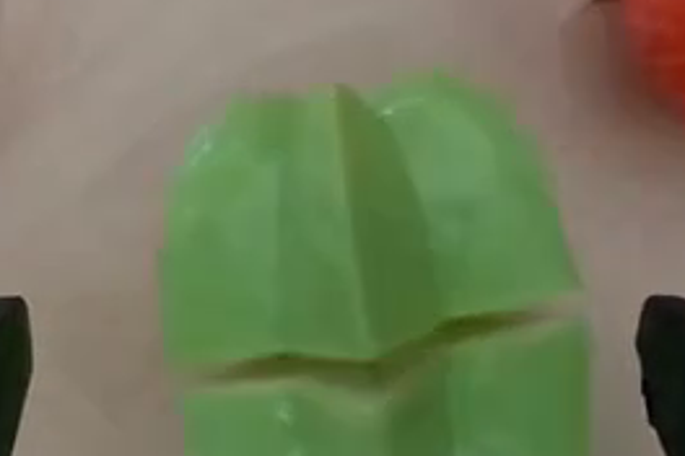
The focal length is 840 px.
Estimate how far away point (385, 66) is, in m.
0.129
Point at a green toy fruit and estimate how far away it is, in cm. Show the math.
Pixel: (367, 257)
Edges: (190, 389), (587, 345)
Apparent size = sqrt((587 - 190)^2 + (389 - 345)^2) = 399 px
True size: about 4.8 cm
Distance = focal length * true size / apparent size = 840 * 4.8 / 399 = 10.1 cm
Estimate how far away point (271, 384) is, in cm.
9.9
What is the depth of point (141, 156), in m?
0.130
